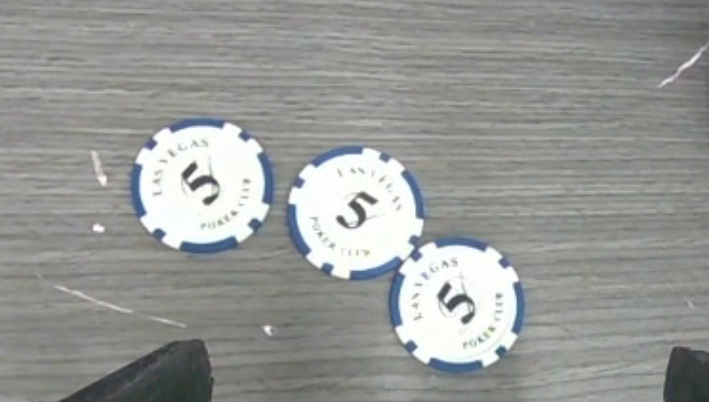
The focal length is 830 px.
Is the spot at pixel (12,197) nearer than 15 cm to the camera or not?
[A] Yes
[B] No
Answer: [B] No
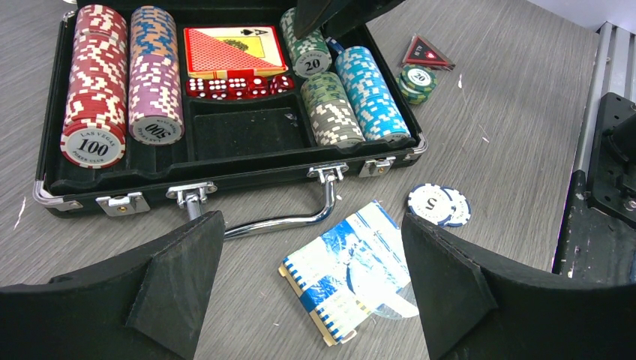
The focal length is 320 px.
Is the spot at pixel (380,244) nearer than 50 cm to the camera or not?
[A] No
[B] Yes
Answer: [B] Yes
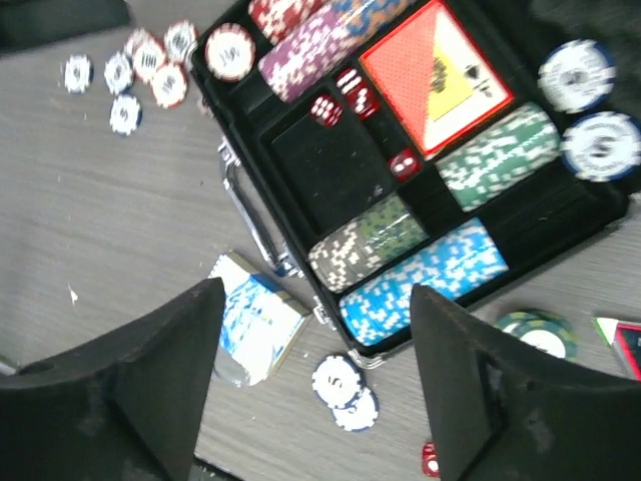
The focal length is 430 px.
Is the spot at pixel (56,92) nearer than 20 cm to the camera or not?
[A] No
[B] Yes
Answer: [A] No
